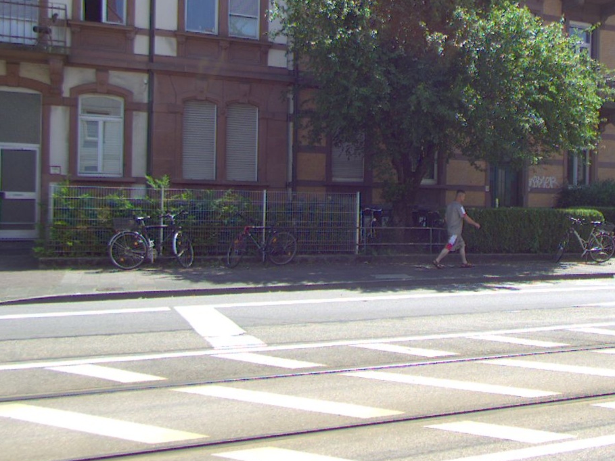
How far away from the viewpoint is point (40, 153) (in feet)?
55.2

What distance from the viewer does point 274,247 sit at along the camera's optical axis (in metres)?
13.8

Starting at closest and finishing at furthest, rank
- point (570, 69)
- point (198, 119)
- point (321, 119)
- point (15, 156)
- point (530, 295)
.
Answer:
point (530, 295), point (321, 119), point (570, 69), point (15, 156), point (198, 119)

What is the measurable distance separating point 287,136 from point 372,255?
18.6 feet

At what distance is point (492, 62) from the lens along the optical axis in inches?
527

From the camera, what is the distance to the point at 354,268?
1284cm

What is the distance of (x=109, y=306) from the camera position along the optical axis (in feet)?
30.4

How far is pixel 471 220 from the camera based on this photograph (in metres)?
13.9

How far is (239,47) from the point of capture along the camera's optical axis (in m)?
18.3

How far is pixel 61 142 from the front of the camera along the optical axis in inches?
670

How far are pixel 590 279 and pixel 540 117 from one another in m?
4.11

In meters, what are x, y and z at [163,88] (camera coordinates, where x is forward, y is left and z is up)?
(17.62, 3.75, 3.60)

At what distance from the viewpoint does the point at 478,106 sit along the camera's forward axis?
44.5ft

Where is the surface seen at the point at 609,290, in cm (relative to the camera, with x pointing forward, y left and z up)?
(1084, -506, -97)

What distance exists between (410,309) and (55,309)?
468 cm

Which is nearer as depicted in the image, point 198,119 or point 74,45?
point 74,45

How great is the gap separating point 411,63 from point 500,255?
4887 millimetres

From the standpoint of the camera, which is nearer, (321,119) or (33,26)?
(321,119)

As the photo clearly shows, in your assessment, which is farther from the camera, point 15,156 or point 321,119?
point 15,156

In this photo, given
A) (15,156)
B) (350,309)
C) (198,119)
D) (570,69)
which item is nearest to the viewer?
(350,309)

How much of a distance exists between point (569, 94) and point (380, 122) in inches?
169

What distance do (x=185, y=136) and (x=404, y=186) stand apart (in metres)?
6.11

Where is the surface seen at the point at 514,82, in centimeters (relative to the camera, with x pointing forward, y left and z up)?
(1313, -421, 289)
